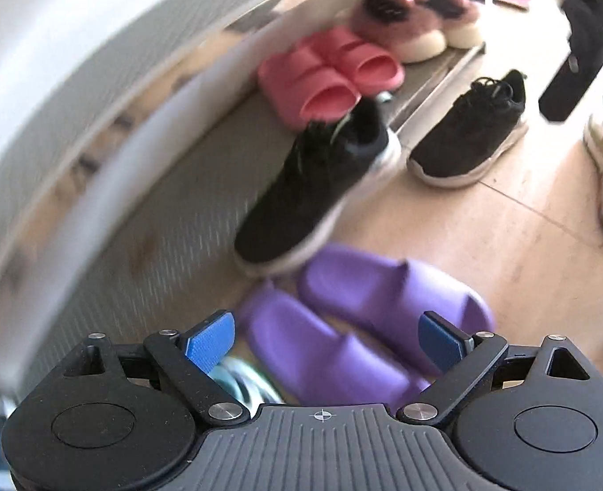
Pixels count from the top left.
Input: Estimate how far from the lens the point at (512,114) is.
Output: 35.5 centimeters
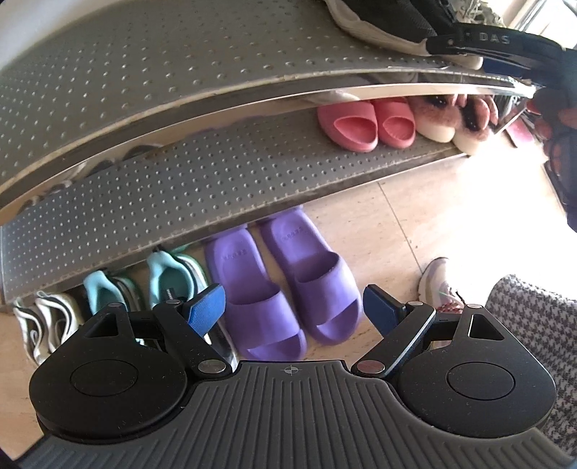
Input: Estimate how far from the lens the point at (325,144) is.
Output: 49.0 centimeters
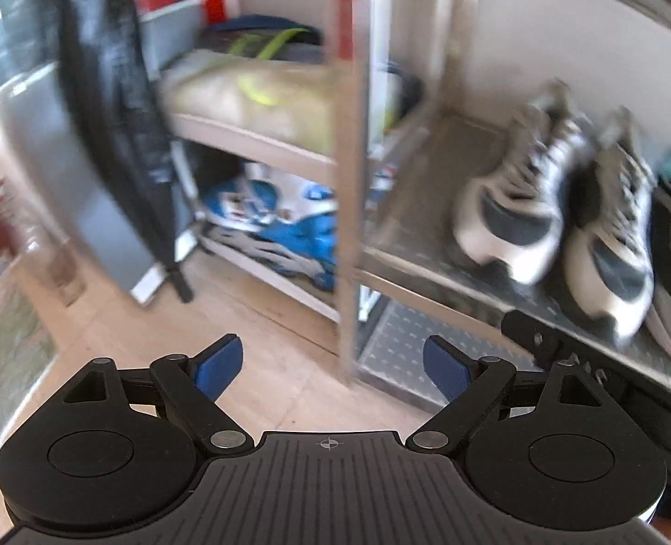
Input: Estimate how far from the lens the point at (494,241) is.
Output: 22.1 centimeters
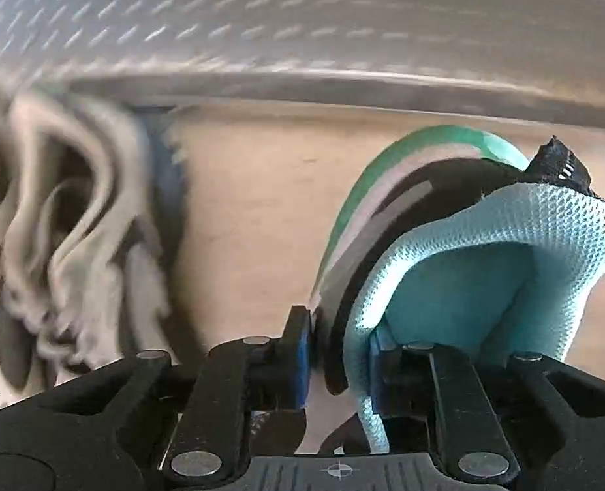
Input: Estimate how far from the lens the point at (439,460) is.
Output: 6.4 centimeters
